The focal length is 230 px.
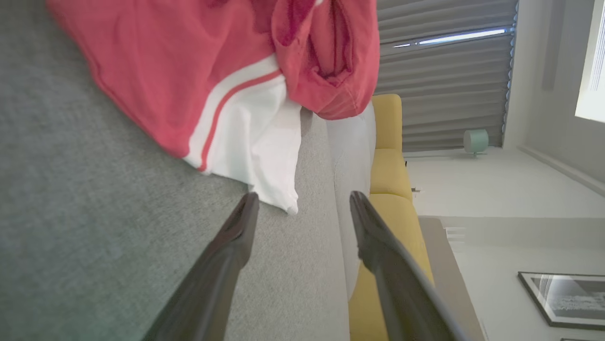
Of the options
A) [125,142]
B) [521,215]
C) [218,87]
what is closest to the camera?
[125,142]

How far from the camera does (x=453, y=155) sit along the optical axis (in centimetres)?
311.2

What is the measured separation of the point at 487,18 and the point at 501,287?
10.182ft

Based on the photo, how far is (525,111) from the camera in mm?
2879

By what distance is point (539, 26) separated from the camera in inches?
98.69

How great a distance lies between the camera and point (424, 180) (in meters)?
2.543

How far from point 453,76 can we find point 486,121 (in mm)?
786

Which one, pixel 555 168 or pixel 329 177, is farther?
pixel 555 168

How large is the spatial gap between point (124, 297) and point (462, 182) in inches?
112.27

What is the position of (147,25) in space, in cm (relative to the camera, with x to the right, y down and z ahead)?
(-5.8, -5.8, 8.4)

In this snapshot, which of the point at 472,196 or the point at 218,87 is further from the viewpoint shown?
the point at 472,196

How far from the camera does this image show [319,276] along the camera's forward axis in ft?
0.998

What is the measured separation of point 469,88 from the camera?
302.4 centimetres

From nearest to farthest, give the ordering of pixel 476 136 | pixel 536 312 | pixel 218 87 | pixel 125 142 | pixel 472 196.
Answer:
pixel 125 142, pixel 218 87, pixel 536 312, pixel 472 196, pixel 476 136

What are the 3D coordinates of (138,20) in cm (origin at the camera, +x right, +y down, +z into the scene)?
(-6.1, -6.0, 8.2)

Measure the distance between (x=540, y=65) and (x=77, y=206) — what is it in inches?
162.72

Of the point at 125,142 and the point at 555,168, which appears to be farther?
the point at 555,168

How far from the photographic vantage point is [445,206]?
1986 mm

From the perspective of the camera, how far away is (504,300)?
137.0cm

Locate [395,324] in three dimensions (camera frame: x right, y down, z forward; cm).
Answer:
(2.5, 4.0, 6.2)

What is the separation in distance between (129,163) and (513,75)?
4.043 metres

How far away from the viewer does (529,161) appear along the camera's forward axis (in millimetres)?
2582

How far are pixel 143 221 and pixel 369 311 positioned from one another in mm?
933
